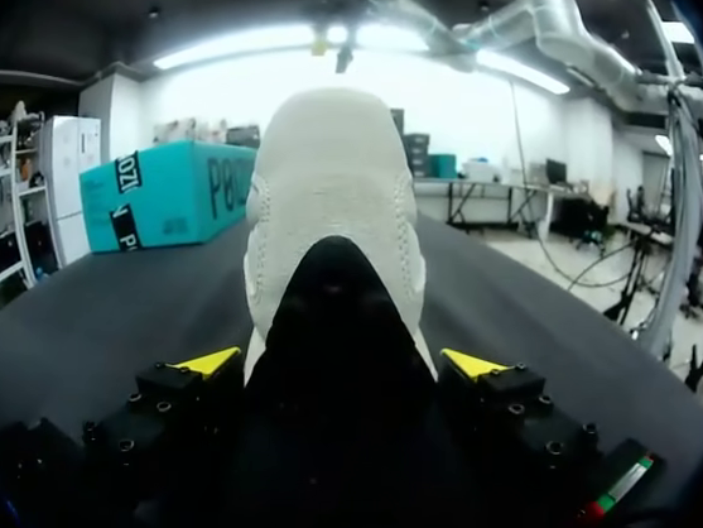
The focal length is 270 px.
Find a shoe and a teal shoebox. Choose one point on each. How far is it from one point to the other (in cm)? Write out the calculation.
Shoe: at (331, 169), depth ≈ 9.3 cm
Teal shoebox: at (177, 192), depth ≈ 33.1 cm
Difference across the image ≈ 24.5 cm
Depth difference = 33.1 − 9.3 = 23.8 cm
Total distance = √(difference across the image² + depth difference²) = √(24.5² + 23.8²) = 34.2 cm
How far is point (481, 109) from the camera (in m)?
2.805
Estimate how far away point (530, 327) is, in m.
0.139
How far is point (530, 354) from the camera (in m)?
0.116
